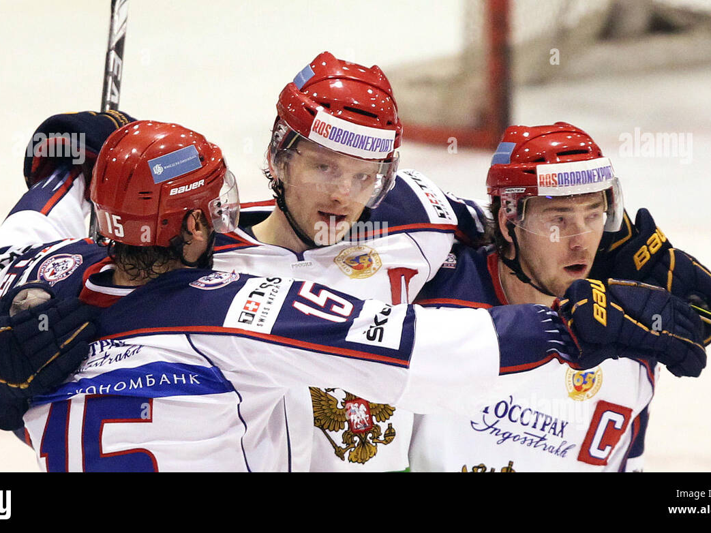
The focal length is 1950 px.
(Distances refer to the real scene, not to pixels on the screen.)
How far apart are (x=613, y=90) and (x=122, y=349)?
383 inches

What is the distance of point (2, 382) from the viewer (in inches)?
174

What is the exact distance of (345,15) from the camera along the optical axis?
14281 mm

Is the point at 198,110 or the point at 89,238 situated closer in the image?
the point at 89,238

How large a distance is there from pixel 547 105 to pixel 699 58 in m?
1.77

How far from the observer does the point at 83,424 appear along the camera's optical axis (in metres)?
4.46

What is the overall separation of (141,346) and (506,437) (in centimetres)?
148

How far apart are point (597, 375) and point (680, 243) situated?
15.4 feet

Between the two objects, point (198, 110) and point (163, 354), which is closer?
point (163, 354)

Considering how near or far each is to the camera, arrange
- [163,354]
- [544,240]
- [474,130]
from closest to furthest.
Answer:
[163,354]
[544,240]
[474,130]

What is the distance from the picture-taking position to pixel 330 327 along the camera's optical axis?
4.19 m

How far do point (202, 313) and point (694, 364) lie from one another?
3.56ft

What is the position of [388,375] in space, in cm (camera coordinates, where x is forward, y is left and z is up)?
(418, -7, -23)

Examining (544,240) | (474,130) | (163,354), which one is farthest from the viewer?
(474,130)

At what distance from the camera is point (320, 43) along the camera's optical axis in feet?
44.1

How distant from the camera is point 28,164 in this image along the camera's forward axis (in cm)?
598

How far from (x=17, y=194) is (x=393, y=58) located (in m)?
3.63

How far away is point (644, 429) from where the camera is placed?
219 inches

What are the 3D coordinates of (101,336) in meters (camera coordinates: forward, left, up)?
(4.47, 0.58, -0.16)

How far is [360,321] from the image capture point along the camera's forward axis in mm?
4238

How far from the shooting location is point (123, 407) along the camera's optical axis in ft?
14.6

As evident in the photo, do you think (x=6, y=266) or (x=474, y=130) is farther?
(x=474, y=130)

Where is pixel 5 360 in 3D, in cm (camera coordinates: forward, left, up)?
(435, 78, -21)
